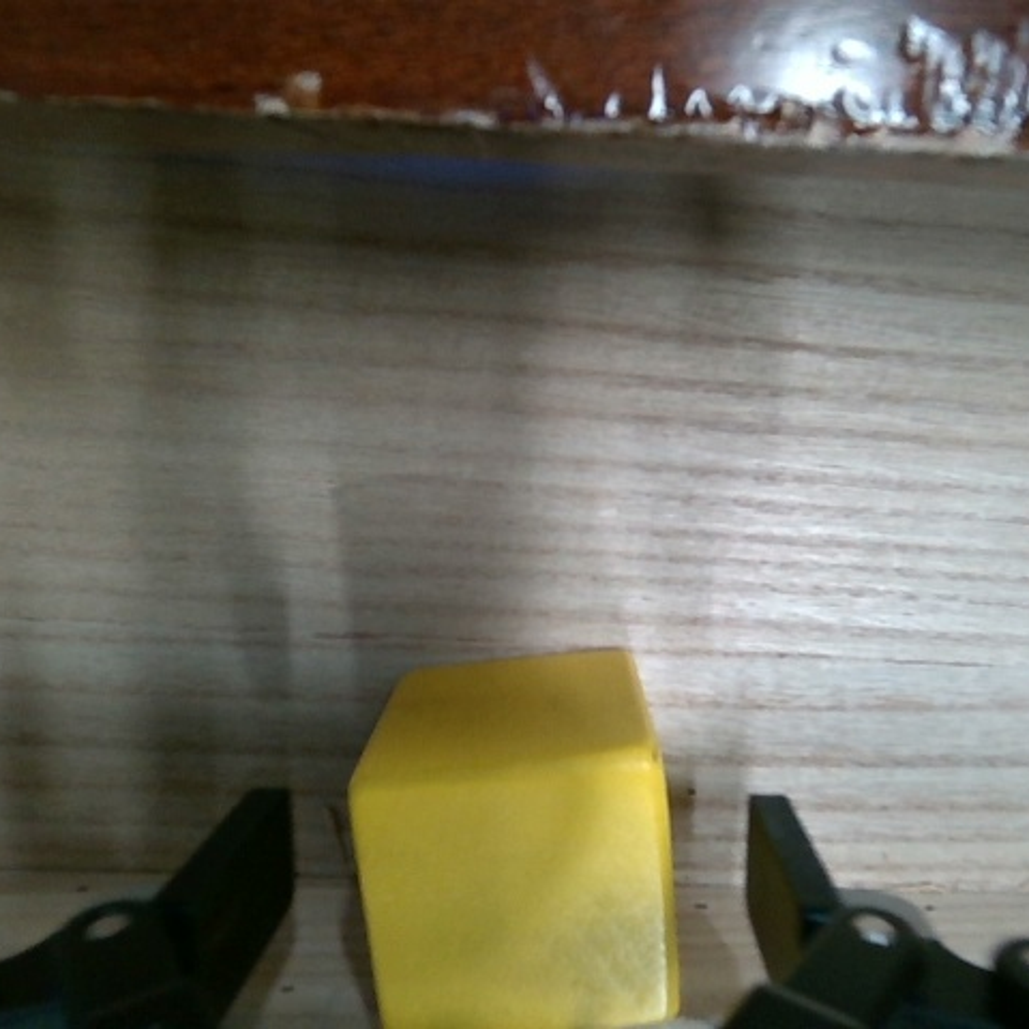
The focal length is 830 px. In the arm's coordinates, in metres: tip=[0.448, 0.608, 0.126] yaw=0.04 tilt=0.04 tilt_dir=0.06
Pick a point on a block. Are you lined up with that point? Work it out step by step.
Block: at (519, 839)
Going straight down, the gripper lands at: (527, 819)
Offset right in the image ≈ 0.000 m
Offset up in the image ≈ 0.013 m, after correcting for the viewing angle (in raw pixels, the point is below the landing spot)
Image right, in the arm's axes = (cos(yaw), sin(yaw)) = (cos(0.04), sin(0.04)) = (0.999, 0.040)
Image up, in the arm's axes = (-sin(yaw), cos(yaw)) = (-0.040, 0.999)
Move = offset right × image right + offset up × image up = 0.000 × (0.999, 0.040) + 0.013 × (-0.040, 0.999) = (-0.001, 0.013) m
Goal = tip + move = (0.448, 0.608) + (-0.001, 0.013) = (0.447, 0.621) m
Length of the move = √((-0.001)² + 0.013²) = 0.013 m
Lined up (within 0.02 m)? 0.013 < 0.02, so yes
